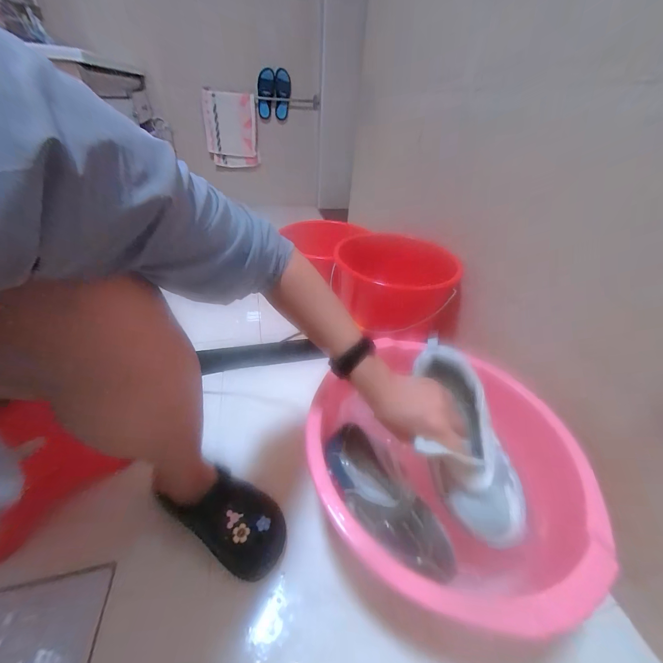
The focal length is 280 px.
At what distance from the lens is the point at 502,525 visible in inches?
12.29

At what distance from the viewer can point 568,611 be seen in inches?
10.74

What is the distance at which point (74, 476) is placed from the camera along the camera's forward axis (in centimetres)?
45.2

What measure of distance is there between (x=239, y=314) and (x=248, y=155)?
4.108ft

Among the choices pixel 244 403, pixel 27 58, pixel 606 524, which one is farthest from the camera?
pixel 244 403

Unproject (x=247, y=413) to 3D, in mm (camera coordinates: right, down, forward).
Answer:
(-190, 186, 644)

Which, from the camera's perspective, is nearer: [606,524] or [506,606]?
[506,606]

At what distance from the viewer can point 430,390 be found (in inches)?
13.45

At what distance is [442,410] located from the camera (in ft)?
1.050

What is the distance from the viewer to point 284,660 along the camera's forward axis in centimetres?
36.7

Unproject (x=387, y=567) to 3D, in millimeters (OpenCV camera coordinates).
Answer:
(60, 254, 306)

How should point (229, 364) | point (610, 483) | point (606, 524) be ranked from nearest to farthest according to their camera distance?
point (606, 524)
point (610, 483)
point (229, 364)

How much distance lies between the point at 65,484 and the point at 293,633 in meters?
0.412

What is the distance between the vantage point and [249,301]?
894 mm

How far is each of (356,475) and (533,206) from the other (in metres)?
0.602

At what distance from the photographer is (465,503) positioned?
33.7 centimetres

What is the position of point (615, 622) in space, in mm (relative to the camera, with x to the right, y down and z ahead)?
(418, 429, 419)

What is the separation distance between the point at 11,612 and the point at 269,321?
2.323 feet

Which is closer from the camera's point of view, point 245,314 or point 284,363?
point 284,363

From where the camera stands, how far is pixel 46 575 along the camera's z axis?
41.1 cm

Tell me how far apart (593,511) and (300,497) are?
0.424 metres

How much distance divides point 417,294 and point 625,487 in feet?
1.368

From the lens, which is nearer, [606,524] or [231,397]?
[606,524]
